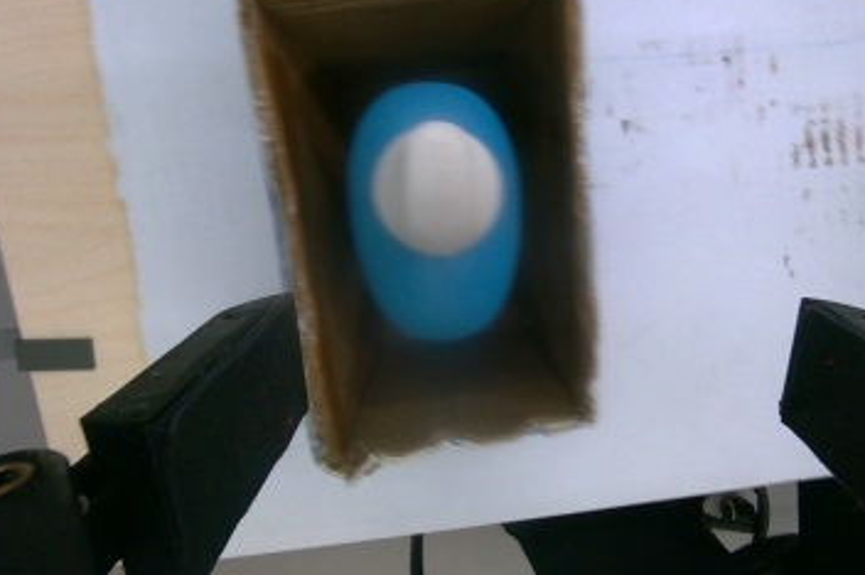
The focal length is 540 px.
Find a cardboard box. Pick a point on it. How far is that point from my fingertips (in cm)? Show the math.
Where the fingertips would meet: at (535, 316), depth ≈ 11.4 cm
Cardboard box: at (342, 40), depth ≈ 21.0 cm
Forward = object depth - fingertip depth = 21.0 - 11.4 = 9.6 cm
Right of the fingertips ≈ -6.8 cm
Down from the fingertips ≈ -10.3 cm
Distance = sqrt(forward^2 + right^2 + down^2) = sqrt(9.6^2 + (-6.8)^2 + (-10.3)^2) = 15.6 cm
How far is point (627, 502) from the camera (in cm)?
36.6
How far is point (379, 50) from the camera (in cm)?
23.7
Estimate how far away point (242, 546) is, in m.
0.35
